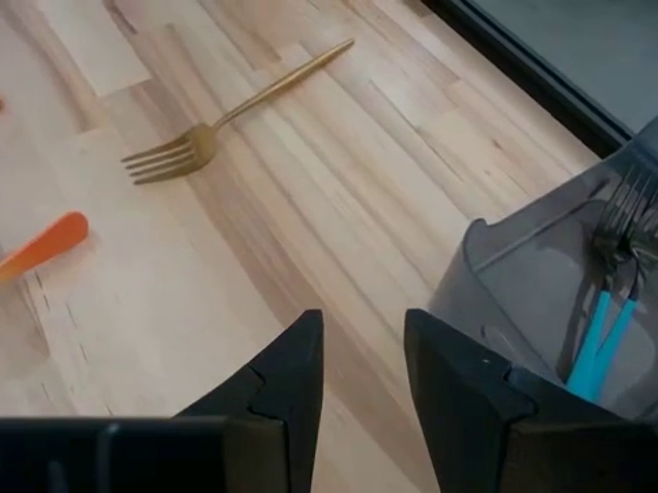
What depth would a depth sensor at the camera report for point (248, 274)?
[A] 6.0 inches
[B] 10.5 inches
[B] 10.5 inches
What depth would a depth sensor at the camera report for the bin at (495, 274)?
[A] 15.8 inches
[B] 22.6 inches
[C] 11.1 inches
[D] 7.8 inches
[C] 11.1 inches
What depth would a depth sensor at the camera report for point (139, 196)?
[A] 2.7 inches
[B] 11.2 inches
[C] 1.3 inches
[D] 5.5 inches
[B] 11.2 inches
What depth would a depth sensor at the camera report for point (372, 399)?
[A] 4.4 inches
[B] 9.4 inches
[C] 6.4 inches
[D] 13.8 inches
[B] 9.4 inches
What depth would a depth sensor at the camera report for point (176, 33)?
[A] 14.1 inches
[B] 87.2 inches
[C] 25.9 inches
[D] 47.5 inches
[A] 14.1 inches
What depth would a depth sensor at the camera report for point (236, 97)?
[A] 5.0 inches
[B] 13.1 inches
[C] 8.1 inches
[B] 13.1 inches
